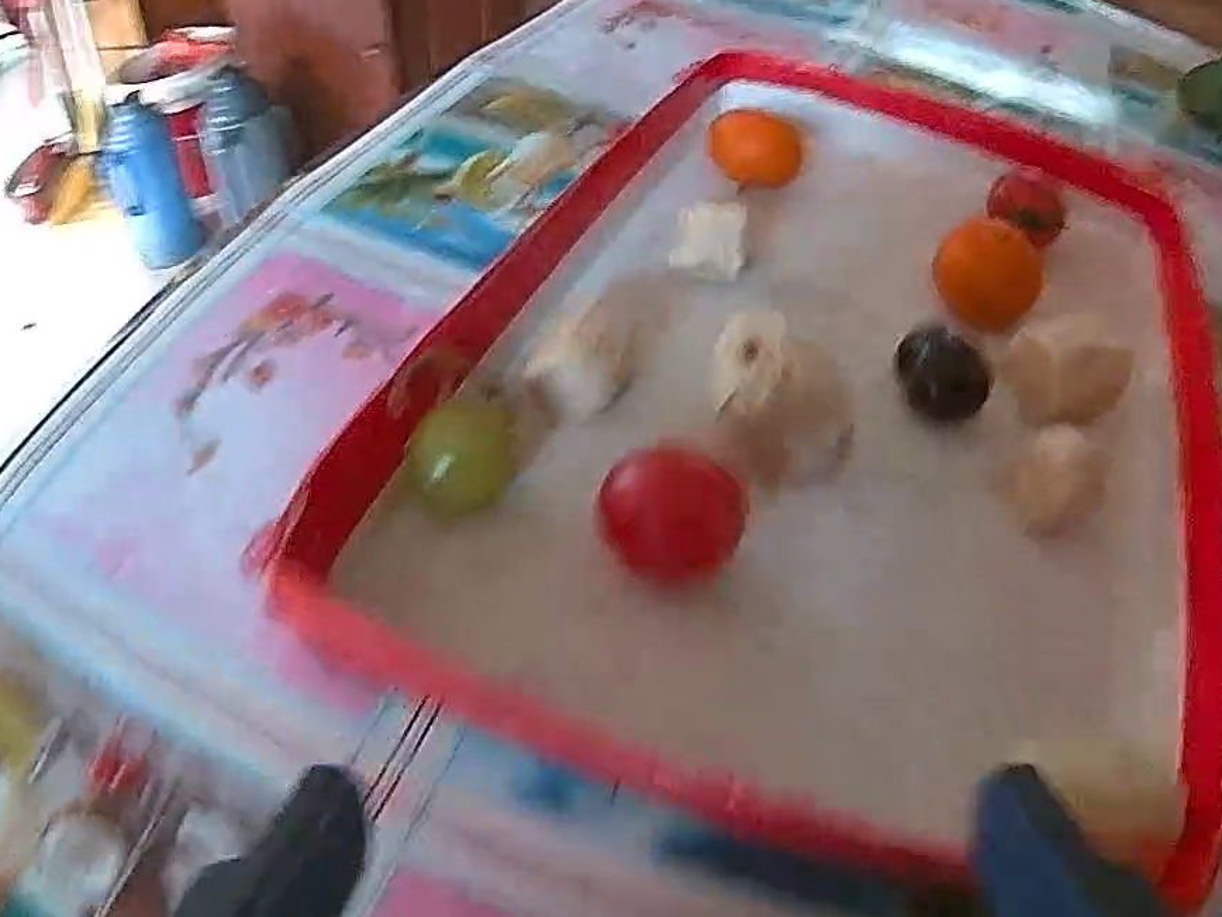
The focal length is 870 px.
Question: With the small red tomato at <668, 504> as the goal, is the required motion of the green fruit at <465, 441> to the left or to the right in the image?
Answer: right

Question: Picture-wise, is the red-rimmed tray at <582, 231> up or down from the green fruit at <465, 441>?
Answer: up

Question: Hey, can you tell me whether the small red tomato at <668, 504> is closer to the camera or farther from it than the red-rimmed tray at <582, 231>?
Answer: closer

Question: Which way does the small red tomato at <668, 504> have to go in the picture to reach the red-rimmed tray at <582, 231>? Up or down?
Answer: up

